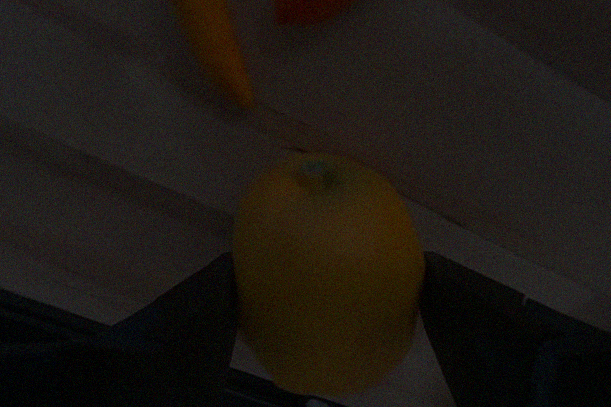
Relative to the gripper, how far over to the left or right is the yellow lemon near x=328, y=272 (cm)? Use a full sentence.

The horizontal offset in the image from the tool tip to the yellow lemon near x=328, y=272 is 0.4 centimeters left.

